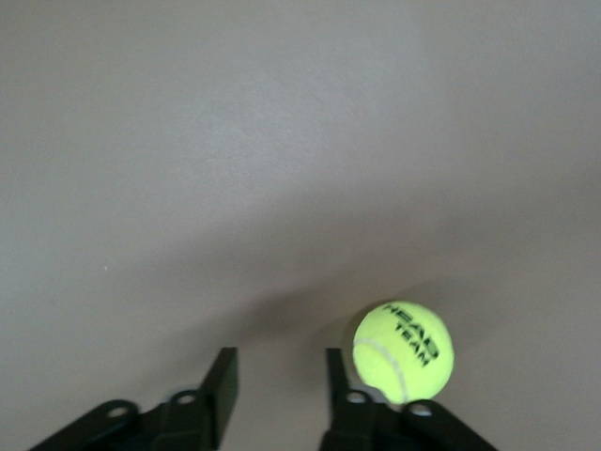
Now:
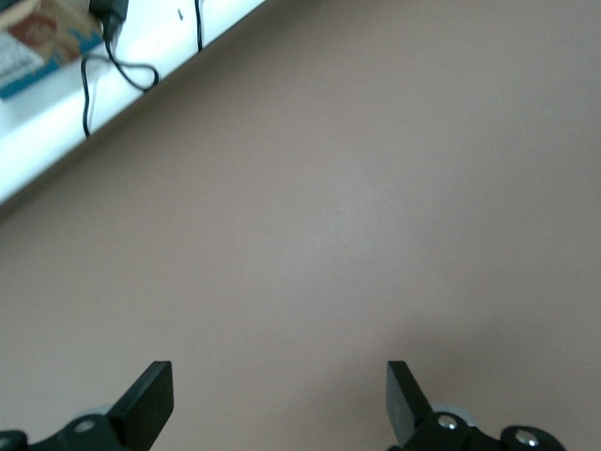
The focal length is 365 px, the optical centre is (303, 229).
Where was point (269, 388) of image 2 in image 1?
[183, 368]
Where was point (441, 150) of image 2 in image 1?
[561, 36]
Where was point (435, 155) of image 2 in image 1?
[548, 42]
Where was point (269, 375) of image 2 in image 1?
[187, 349]
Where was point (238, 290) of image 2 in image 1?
[150, 199]
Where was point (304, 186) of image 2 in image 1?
[312, 30]
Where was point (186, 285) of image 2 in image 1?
[40, 167]
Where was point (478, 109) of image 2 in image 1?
out of view
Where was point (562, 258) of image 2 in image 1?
out of view
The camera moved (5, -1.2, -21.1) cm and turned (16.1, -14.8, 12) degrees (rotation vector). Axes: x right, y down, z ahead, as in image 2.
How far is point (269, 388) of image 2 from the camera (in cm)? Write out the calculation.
In image 1: (183, 368)
Lens distortion: small
Corrected for the turn = (183, 368) rotated by (-16.1, 14.8, -12) degrees = (316, 509)
Parallax in y = 509 - 388 = 121 px
Pixels from centre = 509 - 229 = 280 px
Depth = (focal length × move down - pixels from centre × move ahead) / parallax = (365 × (-1.2) - 280 × (-21.1)) / 121 = (-438 - (-5908)) / 121 = 5470 / 121 = 45.2 cm
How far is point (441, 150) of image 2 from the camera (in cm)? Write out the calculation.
In image 1: (561, 36)
Lens distortion: small
Corrected for the turn = (561, 36) rotated by (-16.1, 14.8, -12) degrees = (640, 64)
Parallax in x = 640 - 441 = 199 px
Pixels from centre = 640 - 303 = 337 px
Depth = (focal length × move right - pixels from centre × move ahead) / parallax = (365 × 5 - 337 × (-21.1)) / 199 = (1825 - (-7110.7)) / 199 = 8935.7 / 199 = 44.9 cm
